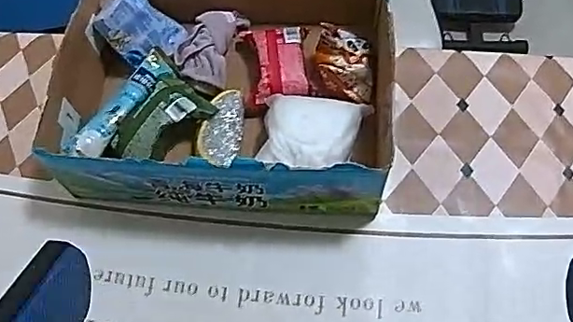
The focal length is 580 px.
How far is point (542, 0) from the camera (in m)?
1.823
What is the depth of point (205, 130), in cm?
62.0
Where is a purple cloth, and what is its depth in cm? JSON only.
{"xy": [212, 42], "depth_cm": 68.2}
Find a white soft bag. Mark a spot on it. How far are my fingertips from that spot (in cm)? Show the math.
Where the fingertips would meet: at (332, 237), depth ~ 12.9 cm
White soft bag: at (313, 131), depth ~ 58.7 cm
Forward = object depth - fingertip depth = 58.7 - 12.9 = 45.8 cm
Right of the fingertips ~ -1.6 cm
Down from the fingertips ~ 1.7 cm
Distance = sqrt(forward**2 + right**2 + down**2) = sqrt(45.8**2 + (-1.6)**2 + 1.7**2) = 45.9 cm
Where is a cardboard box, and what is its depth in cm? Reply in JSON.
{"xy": [383, 47], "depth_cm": 63.3}
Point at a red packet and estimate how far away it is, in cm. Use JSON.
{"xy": [280, 58], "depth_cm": 67.1}
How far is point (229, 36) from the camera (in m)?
0.701
